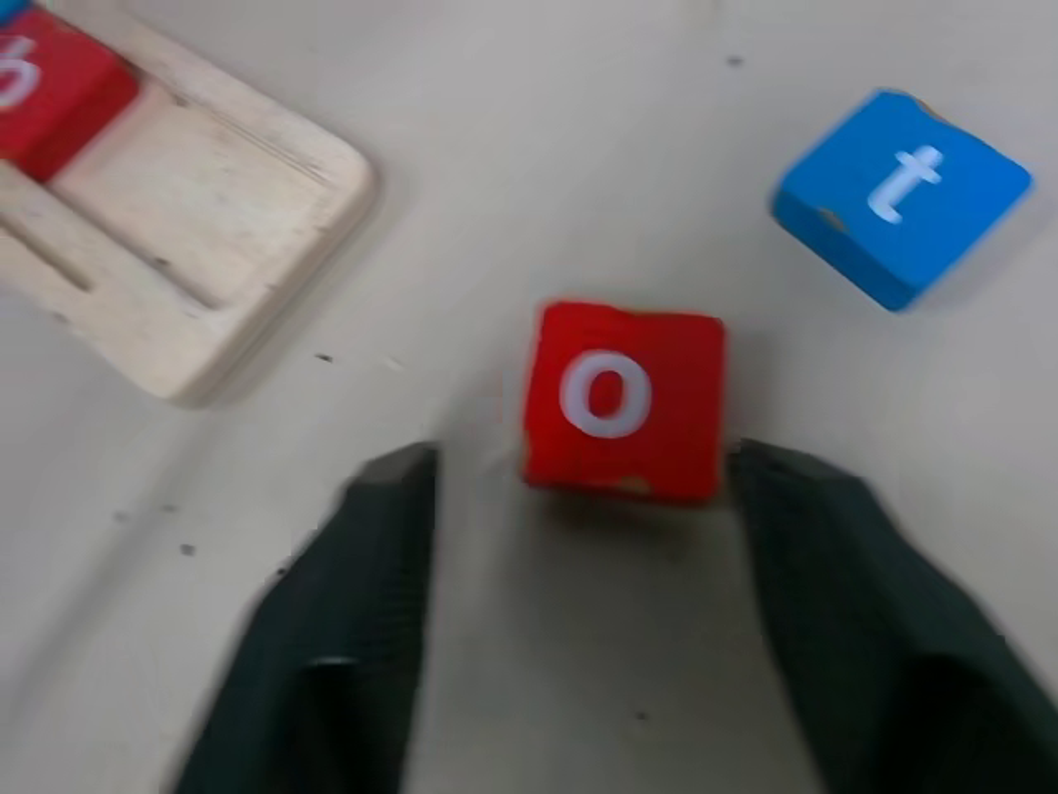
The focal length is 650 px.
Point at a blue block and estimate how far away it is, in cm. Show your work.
Position in the image: (898, 191)
Edges: (829, 260), (960, 129)
Size in the image = sqrt((960 - 829)^2 + (260 - 129)^2) = 185 px
True size ≈ 3.2 cm
Depth = focal length * true size / size in the image = 650 * 3.2 / 185 = 11.2 cm
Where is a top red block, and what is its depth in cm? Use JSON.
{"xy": [63, 83], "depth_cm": 14.5}
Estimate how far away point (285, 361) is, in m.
0.133
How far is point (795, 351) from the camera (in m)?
0.123
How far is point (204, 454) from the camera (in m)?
0.128
